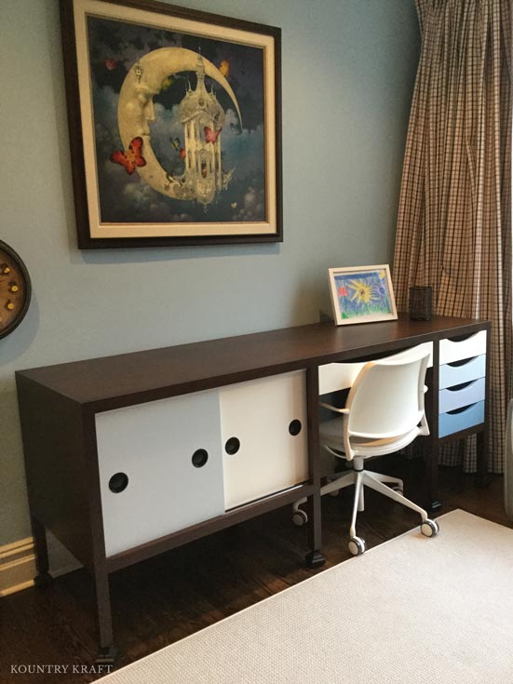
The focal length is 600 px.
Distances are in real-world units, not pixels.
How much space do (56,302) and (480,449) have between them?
2.03 meters

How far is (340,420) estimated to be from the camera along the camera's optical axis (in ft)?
8.30

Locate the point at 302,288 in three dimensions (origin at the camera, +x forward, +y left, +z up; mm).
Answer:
(2793, -212, 246)

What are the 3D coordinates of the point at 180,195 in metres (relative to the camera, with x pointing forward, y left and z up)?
(2.33, 0.30, 0.57)

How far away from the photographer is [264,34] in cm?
246

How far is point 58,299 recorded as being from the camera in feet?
6.92

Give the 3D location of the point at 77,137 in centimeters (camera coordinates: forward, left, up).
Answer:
(206, 61, 70)

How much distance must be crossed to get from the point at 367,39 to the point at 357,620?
2519 millimetres

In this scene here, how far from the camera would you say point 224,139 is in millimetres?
2422

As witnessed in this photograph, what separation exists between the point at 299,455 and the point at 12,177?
1.36 meters

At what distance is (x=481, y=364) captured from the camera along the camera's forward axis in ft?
9.05

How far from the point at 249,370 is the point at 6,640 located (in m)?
1.12

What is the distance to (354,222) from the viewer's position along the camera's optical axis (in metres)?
2.96

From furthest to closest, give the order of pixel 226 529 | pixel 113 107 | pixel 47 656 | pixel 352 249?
1. pixel 352 249
2. pixel 226 529
3. pixel 113 107
4. pixel 47 656

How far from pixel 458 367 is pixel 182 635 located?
5.27 ft

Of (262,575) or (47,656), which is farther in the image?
(262,575)

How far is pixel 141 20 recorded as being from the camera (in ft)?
7.03

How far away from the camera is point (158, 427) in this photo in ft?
5.86

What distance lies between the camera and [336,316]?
2703 mm

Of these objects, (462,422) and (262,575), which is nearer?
(262,575)

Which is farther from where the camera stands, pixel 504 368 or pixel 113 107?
pixel 504 368

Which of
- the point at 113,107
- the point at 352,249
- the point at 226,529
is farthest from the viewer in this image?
the point at 352,249

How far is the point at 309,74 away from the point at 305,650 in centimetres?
227
